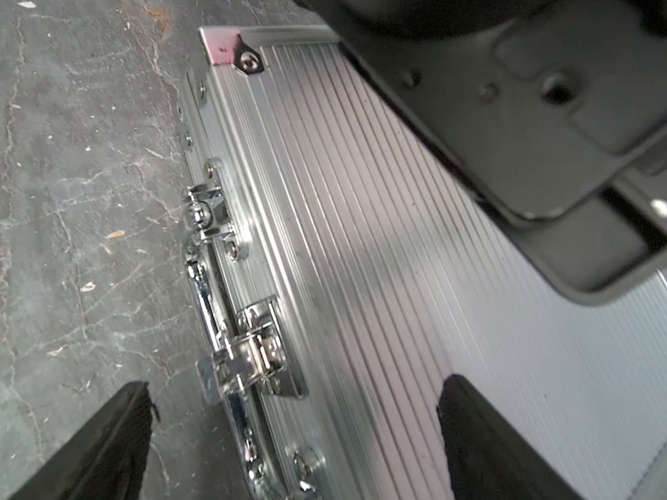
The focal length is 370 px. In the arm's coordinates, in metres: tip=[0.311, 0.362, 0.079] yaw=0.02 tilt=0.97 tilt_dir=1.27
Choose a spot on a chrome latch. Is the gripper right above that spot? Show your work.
Chrome latch: at (256, 354)
Going straight down, the gripper lands at: (231, 402)
Error right in the image ≈ -0.004 m
Error up in the image ≈ 0.014 m
Image right, in the arm's axes = (cos(yaw), sin(yaw)) = (cos(0.02), sin(0.02)) = (1.000, 0.020)
Image up, in the arm's axes = (-sin(yaw), cos(yaw)) = (-0.020, 1.000)
Move = error right × image right + error up × image up = -0.004 × (1.000, 0.020) + 0.014 × (-0.020, 1.000) = (-0.004, 0.014) m
New position = tip + move = (0.311, 0.362) + (-0.004, 0.014) = (0.307, 0.376) m
Length of the move = √((-0.004)² + 0.014²) = 0.015 m
Lined up (within 0.02 m)? 0.015 < 0.02, so yes
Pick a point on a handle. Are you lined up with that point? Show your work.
Handle: at (209, 294)
Going straight down, the gripper lands at: (231, 402)
Error right in the image ≈ -0.012 m
Error up in the image ≈ 0.038 m
Image right, in the arm's axes = (cos(yaw), sin(yaw)) = (cos(0.02), sin(0.02)) = (1.000, 0.020)
Image up, in the arm's axes = (-sin(yaw), cos(yaw)) = (-0.020, 1.000)
Move = error right × image right + error up × image up = -0.012 × (1.000, 0.020) + 0.038 × (-0.020, 1.000) = (-0.013, 0.038) m
New position = tip + move = (0.311, 0.362) + (-0.013, 0.038) = (0.298, 0.400) m
Length of the move = √((-0.013)² + 0.038²) = 0.040 m
Lined up (within 0.02 m)? 0.040 ≥ 0.02, so no
